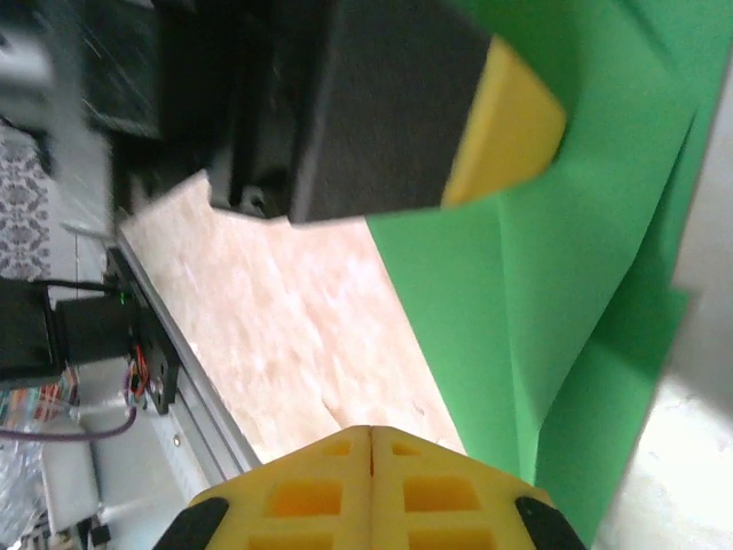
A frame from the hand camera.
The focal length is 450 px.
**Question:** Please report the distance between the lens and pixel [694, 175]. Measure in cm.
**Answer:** Roughly 9.7 centimetres from the viewpoint.

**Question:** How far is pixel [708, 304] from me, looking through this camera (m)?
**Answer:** It's roughly 0.098 metres from the lens.

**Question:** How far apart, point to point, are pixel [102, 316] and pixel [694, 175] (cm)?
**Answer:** They're about 43.3 centimetres apart.

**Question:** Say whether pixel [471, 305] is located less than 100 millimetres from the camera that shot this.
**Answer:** no

